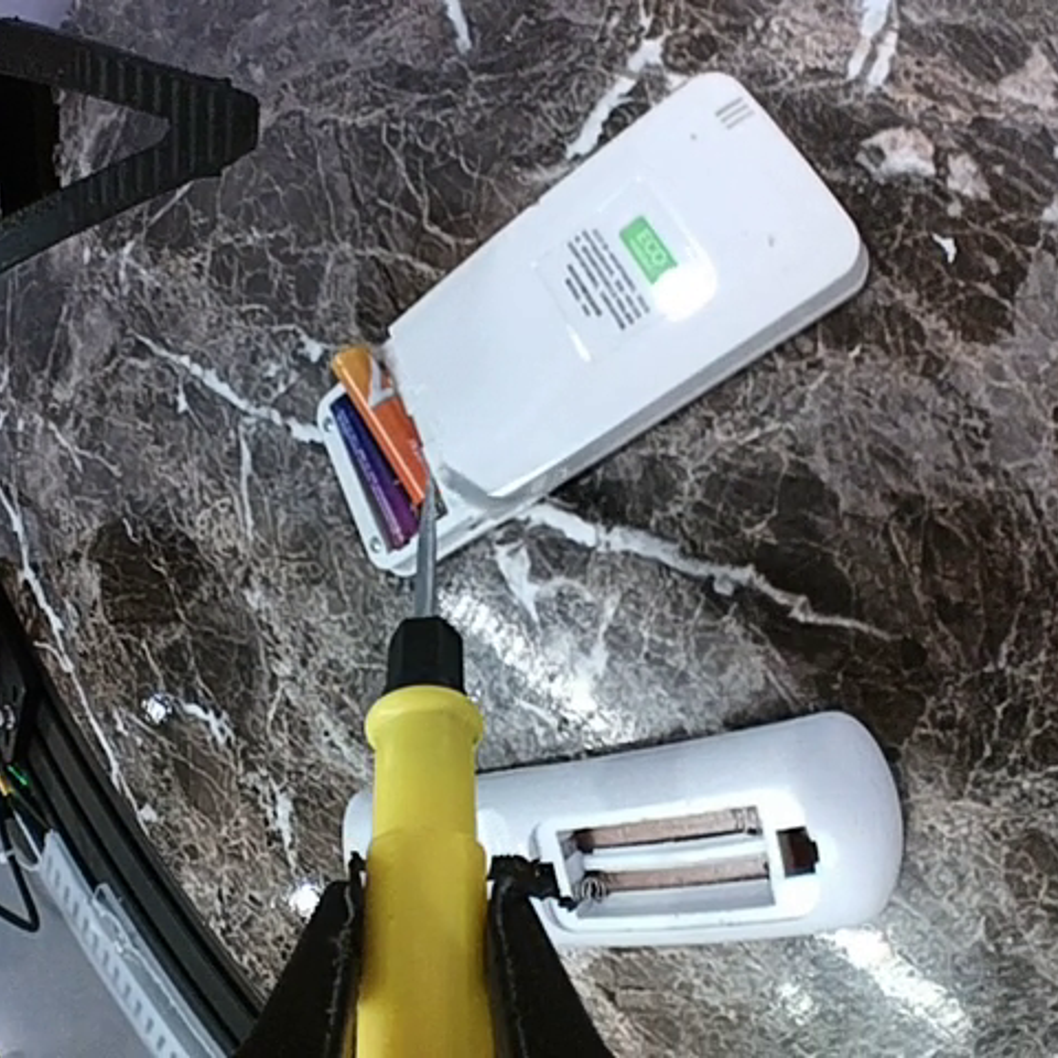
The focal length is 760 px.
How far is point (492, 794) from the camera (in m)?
0.169
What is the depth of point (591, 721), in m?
0.169
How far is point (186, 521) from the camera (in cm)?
26.6
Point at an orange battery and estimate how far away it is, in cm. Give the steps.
Pixel: (358, 369)
Edges: (346, 348), (424, 478)
Span in the image = sqrt((424 - 346)^2 + (478 - 348)^2) = 152 px
Physical span: about 3.8 cm
Distance from the camera = focal length * physical span / span in the image = 760 * 3.8 / 152 = 19.0 cm
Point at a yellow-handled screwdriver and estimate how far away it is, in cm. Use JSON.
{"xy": [422, 1008], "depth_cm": 6.8}
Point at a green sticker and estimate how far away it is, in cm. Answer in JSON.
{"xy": [651, 254], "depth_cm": 13.9}
